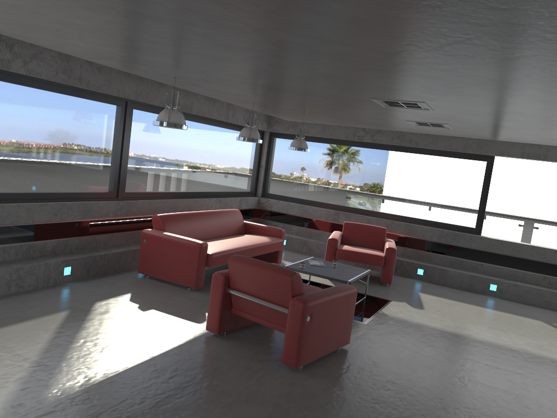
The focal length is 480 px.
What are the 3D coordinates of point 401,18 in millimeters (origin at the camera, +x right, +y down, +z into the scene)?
(597, -922, 2354)

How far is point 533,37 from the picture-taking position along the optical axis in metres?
2.37

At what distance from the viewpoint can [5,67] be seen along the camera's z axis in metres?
5.30

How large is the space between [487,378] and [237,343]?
2522mm

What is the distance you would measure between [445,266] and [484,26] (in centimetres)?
747

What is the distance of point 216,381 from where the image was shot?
403cm

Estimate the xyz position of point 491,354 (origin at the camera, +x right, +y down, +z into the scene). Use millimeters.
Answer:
(2447, 1666, 5567)

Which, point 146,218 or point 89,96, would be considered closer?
point 89,96

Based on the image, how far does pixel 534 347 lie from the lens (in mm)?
6007

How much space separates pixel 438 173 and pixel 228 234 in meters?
4.28

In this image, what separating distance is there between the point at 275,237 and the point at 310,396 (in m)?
4.67

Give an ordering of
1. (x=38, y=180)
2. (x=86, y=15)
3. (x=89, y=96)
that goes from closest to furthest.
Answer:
(x=86, y=15) → (x=38, y=180) → (x=89, y=96)

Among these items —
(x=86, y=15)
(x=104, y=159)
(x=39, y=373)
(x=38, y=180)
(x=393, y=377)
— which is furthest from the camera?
(x=104, y=159)

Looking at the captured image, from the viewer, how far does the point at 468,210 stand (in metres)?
9.20

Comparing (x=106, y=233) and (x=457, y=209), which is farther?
(x=457, y=209)

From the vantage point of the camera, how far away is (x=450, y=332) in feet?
20.2

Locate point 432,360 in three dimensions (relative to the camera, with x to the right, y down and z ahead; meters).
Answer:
(1.63, 1.60, 5.14)

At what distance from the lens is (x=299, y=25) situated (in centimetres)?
270

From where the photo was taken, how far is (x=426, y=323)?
6.40 metres

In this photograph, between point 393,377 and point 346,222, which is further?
point 346,222

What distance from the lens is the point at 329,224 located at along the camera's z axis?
404 inches

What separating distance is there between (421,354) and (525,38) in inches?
148

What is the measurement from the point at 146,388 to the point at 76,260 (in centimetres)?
300
